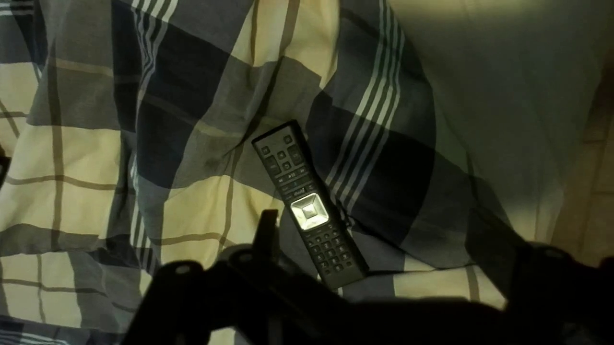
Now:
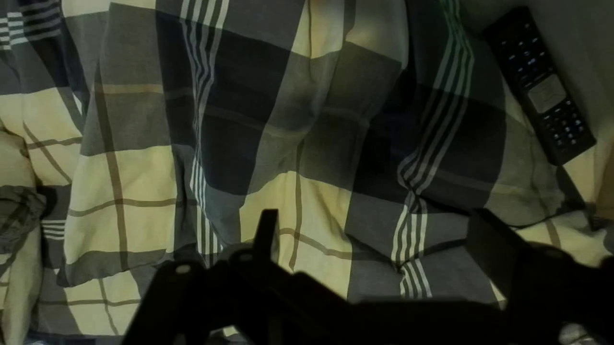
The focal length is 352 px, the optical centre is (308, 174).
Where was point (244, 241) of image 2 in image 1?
[168, 237]
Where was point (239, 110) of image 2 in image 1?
[175, 102]
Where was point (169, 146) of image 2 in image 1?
[118, 132]
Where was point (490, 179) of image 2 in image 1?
[410, 213]
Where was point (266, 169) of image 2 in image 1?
[193, 165]
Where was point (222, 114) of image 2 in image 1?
[159, 104]
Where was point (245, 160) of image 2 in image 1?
[174, 152]
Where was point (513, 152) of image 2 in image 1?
[438, 190]
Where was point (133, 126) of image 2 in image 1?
[81, 105]
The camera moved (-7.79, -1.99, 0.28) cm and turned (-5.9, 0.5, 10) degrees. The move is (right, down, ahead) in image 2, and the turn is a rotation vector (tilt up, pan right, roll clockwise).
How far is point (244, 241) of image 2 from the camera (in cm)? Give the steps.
Match in image 1: (168, 237)
Lens distortion: small
With the camera's turn undone = (168, 237) rotated by (5.9, -0.5, -10) degrees = (177, 224)
Disparity in x = 177 − 244 = -67 px
Pixels from centre = 177 − 308 = -131 px
Depth = (focal length × move right − pixels from centre × move ahead) / disparity = (352 × (-7.79) − (-131) × 0.28) / (-67) = (-2742.08 − (-36.68)) / (-67) = -2705.4 / (-67) = 40.4 cm
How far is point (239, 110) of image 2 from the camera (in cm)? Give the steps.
Match in image 1: (175, 102)
Lens distortion: small
With the camera's turn undone = (175, 102) rotated by (5.9, -0.5, -10) degrees = (154, 89)
Disparity in x = 154 − 239 = -85 px
Pixels from centre = 154 − 308 = -154 px
Depth = (focal length × move right − pixels from centre × move ahead) / disparity = (352 × (-7.79) − (-154) × 0.28) / (-85) = (-2742.08 − (-43.12)) / (-85) = -2698.96 / (-85) = 31.8 cm
